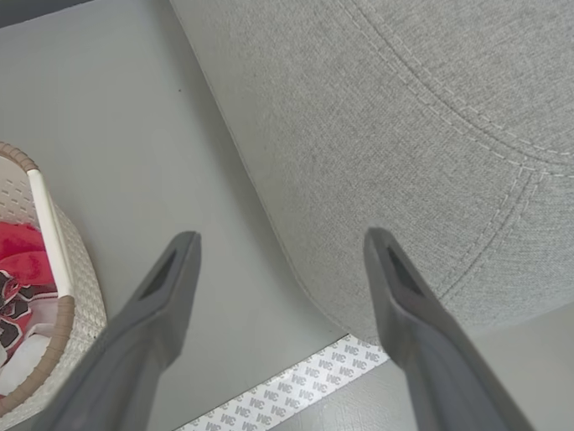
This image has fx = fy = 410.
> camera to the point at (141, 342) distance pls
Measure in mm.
Its depth is about 80 mm.
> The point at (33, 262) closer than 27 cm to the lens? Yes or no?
No
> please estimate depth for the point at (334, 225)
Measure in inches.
That's 9.2 in.
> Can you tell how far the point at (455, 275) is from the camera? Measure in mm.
199 mm, roughly.
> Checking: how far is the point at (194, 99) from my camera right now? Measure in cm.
I'd say 56.0 cm.
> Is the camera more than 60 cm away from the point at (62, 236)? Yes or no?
No
